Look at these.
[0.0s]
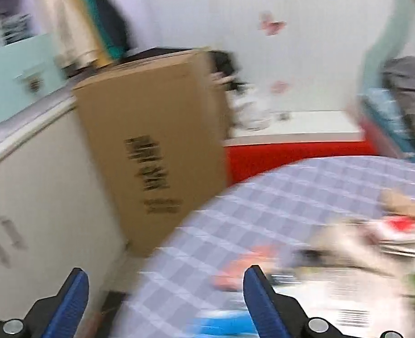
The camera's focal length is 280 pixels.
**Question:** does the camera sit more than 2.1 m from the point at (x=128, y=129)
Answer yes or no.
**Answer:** No

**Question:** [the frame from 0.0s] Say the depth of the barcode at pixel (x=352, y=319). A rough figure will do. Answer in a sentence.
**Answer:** The barcode at pixel (x=352, y=319) has a depth from the camera of 0.18 m.

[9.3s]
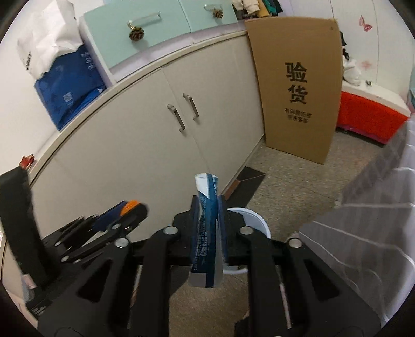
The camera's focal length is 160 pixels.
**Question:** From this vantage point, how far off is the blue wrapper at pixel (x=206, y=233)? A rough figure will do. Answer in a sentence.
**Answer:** Looking through the camera, the blue wrapper at pixel (x=206, y=233) is about 0.10 m away.

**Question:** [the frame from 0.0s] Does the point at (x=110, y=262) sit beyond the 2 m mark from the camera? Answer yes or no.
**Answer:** No

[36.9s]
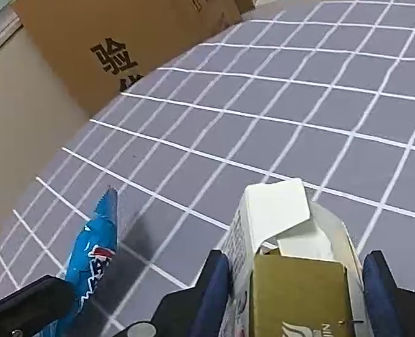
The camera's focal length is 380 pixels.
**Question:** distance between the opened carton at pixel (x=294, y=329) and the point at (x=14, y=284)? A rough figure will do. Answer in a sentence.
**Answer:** distance from the opened carton at pixel (x=294, y=329) to the point at (x=14, y=284) is roughly 0.25 m

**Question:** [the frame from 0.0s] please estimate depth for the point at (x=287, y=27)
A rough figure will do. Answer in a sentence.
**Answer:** The camera sees the point at (x=287, y=27) at a depth of 1.28 m.

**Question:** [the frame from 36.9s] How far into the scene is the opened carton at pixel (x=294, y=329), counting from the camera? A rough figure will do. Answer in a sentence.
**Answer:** The photo places the opened carton at pixel (x=294, y=329) at a depth of 0.09 m.

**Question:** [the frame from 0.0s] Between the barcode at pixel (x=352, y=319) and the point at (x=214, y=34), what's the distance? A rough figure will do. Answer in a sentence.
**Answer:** The vector from the barcode at pixel (x=352, y=319) to the point at (x=214, y=34) has a length of 1.44 m.

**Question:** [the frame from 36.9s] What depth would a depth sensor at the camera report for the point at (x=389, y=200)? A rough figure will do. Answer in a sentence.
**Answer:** The point at (x=389, y=200) has a depth from the camera of 0.16 m.

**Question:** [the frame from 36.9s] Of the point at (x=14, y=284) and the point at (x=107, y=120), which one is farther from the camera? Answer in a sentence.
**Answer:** Depth comparison of the point at (x=107, y=120) and the point at (x=14, y=284): the farther is the point at (x=107, y=120).

